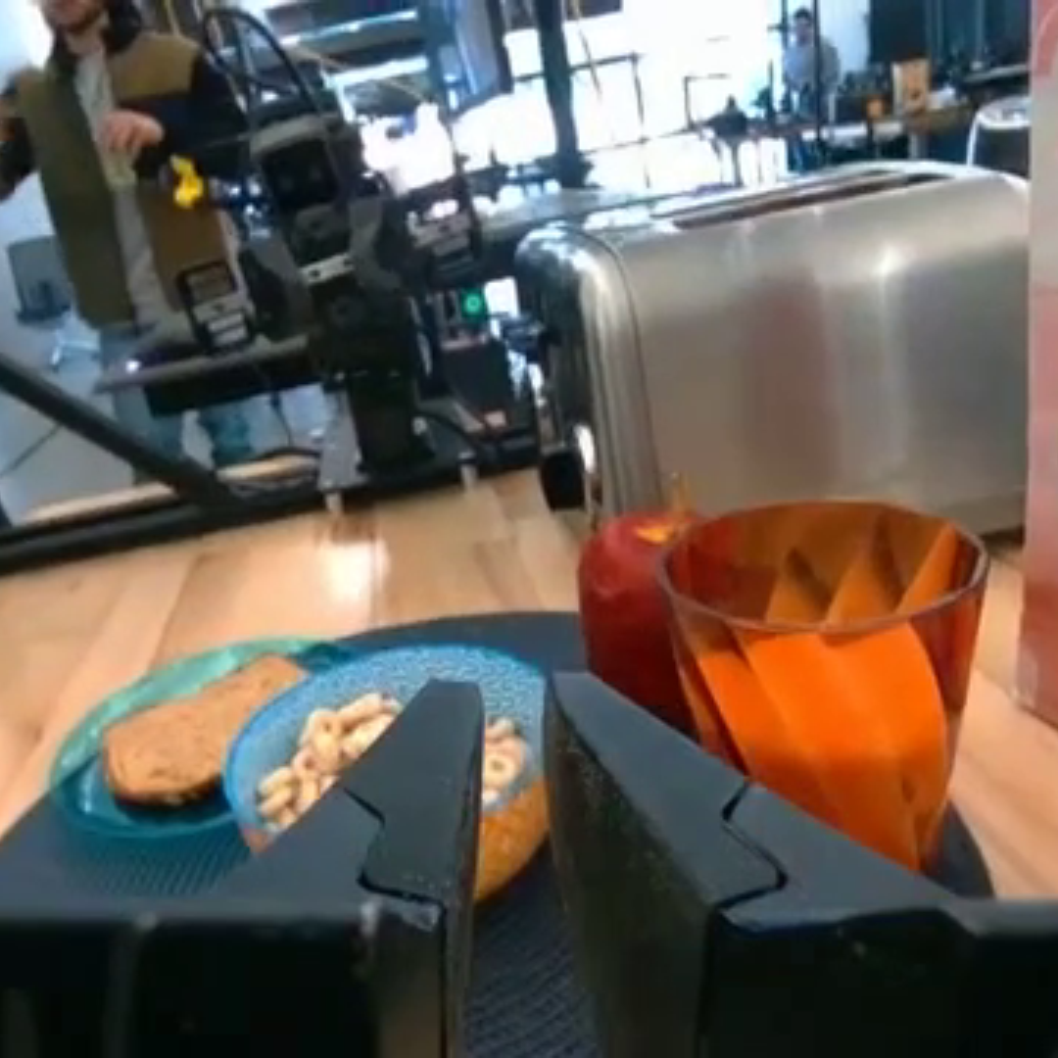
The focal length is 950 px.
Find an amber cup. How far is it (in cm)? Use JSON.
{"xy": [827, 592], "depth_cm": 31.3}
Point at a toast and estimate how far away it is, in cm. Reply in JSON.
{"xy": [166, 745], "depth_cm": 44.9}
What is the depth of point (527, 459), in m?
0.765
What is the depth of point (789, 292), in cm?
45.9
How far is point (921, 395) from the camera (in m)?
0.479
